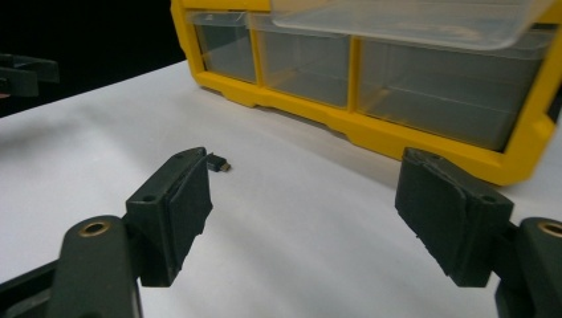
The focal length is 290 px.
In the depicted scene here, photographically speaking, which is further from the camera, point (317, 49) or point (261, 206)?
point (317, 49)

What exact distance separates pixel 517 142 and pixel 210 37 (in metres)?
0.33

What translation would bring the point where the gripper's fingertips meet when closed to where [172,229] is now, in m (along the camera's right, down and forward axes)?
(-0.036, 0.011, -0.041)

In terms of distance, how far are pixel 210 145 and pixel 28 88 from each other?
0.561 ft

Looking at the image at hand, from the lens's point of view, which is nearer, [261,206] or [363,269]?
[363,269]

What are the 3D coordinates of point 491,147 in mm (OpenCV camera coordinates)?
(144, -8, 195)

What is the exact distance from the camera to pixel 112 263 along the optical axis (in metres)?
0.06

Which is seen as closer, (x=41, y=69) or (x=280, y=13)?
(x=280, y=13)

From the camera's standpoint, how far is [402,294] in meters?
0.15

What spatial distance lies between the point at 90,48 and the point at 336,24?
0.79 metres

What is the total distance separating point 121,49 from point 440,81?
2.622 ft

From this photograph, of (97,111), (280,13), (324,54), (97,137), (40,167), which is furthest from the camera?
(97,111)

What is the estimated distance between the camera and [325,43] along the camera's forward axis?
0.25 metres

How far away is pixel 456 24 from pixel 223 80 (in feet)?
1.01

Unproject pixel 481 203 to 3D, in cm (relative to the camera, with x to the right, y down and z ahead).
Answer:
(4.8, 1.1, 6.8)

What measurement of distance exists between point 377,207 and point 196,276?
127 mm

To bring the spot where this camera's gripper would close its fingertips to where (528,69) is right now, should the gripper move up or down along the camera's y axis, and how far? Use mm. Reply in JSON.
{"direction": "up", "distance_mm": 56}

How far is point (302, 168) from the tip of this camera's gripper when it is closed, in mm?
133

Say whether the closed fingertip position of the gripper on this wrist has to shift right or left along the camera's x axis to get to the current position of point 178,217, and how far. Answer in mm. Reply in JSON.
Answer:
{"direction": "left", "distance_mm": 35}

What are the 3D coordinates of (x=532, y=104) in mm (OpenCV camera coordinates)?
(142, -31, 161)

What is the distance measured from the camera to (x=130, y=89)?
1.473ft

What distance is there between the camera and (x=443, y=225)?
0.08 meters

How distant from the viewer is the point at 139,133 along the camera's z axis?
0.33 m

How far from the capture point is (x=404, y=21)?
0.11m

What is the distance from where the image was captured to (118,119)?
1.180ft

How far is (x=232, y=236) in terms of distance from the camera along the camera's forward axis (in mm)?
193

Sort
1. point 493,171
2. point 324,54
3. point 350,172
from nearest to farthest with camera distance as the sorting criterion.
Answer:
point 493,171 → point 350,172 → point 324,54
